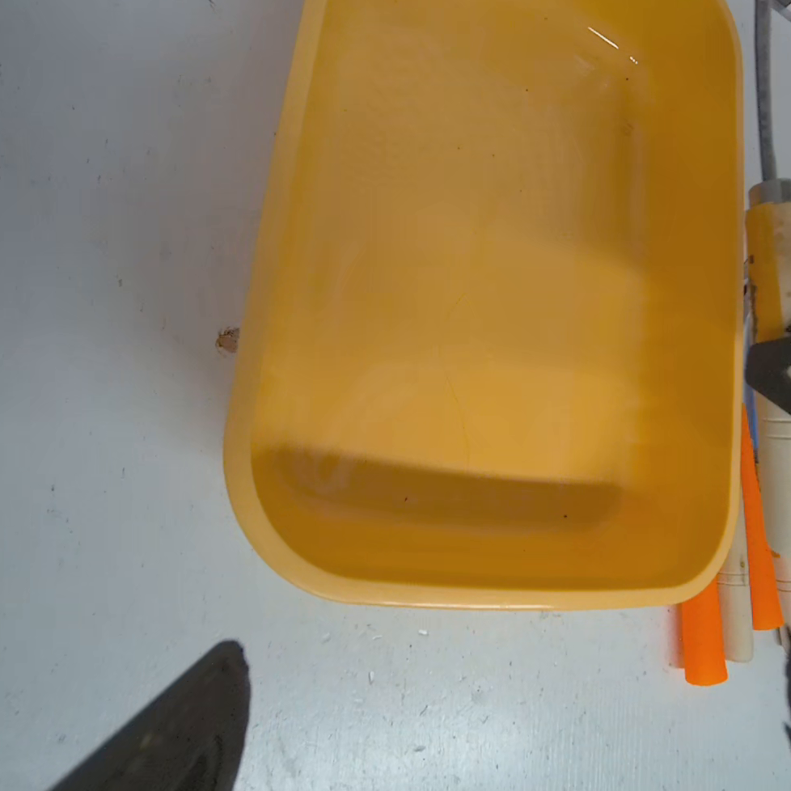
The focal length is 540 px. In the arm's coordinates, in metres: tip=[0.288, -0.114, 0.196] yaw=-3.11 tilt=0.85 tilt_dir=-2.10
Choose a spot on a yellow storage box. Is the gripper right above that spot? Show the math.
Yellow storage box: pixel (491, 248)
Spot straight below the gripper: (315, 559)
Offset right in the image ≈ 0.111 m
Offset up in the image ≈ 0.144 m
Image right, in the arm's axes = (cos(yaw), sin(yaw)) = (cos(-3.11), sin(-3.11)) = (-1.000, -0.032)
Image up, in the arm's axes = (-sin(yaw), cos(yaw)) = (0.032, -1.000)
Move = offset right · image right + offset up · image up = 0.111 · (-1.000, -0.032) + 0.144 · (0.032, -1.000) = (-0.106, -0.148) m
Goal = tip + move = (0.288, -0.114) + (-0.106, -0.148) = (0.182, -0.262) m
Distance to move = √((-0.106)² + (-0.148)²) = 0.182 m
Lined up (within 0.02 m)? 0.182 ≥ 0.02, so no
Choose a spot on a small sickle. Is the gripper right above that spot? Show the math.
Small sickle: pixel (790, 467)
Spot straight below the gripper: (315, 559)
Offset right in the image ≈ 0.166 m
Offset up in the image ≈ 0.028 m
Image right, in the arm's axes = (cos(yaw), sin(yaw)) = (cos(-3.11), sin(-3.11)) = (-1.000, -0.032)
Image up, in the arm's axes = (-sin(yaw), cos(yaw)) = (0.032, -1.000)
Move = offset right · image right + offset up · image up = 0.166 · (-1.000, -0.032) + 0.028 · (0.032, -1.000) = (-0.165, -0.033) m
Goal = tip + move = (0.288, -0.114) + (-0.165, -0.033) = (0.123, -0.147) m
Distance to move = √((-0.165)² + (-0.033)²) = 0.168 m
Lined up (within 0.02 m)? 0.168 ≥ 0.02, so no
